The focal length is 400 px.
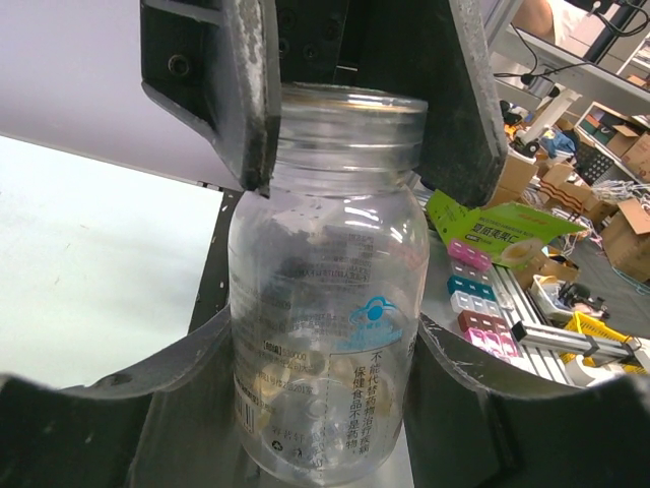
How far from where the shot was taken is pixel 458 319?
0.68 meters

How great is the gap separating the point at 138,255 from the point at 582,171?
162.29 inches

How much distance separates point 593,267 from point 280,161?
136.57 inches

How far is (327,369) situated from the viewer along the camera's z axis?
0.09 m

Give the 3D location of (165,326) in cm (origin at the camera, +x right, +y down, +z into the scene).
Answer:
(-20.1, 9.8, 48.5)

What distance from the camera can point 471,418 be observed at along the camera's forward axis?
2.68 inches

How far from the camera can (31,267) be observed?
481 mm

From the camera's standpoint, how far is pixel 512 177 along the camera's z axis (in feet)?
3.02

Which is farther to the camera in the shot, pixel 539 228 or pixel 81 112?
pixel 539 228

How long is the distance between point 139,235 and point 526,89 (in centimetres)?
79.3

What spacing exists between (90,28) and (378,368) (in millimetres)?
720

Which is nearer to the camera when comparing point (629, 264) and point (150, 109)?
point (150, 109)

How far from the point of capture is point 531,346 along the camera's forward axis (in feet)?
2.33

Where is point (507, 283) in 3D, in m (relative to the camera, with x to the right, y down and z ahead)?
(0.380, 0.076, 0.839)

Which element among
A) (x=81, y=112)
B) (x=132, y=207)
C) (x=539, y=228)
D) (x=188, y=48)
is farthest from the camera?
(x=539, y=228)

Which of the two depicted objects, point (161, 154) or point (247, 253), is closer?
point (247, 253)

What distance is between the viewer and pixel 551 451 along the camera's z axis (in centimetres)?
4.8

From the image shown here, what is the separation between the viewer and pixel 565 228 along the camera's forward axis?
31.75 inches

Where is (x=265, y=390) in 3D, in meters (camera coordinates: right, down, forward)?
(-0.016, 0.036, 0.099)

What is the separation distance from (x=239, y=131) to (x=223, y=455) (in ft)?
0.27

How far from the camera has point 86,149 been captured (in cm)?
71.7

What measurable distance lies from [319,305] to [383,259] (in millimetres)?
18

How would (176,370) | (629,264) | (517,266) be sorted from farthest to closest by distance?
(629,264) → (517,266) → (176,370)
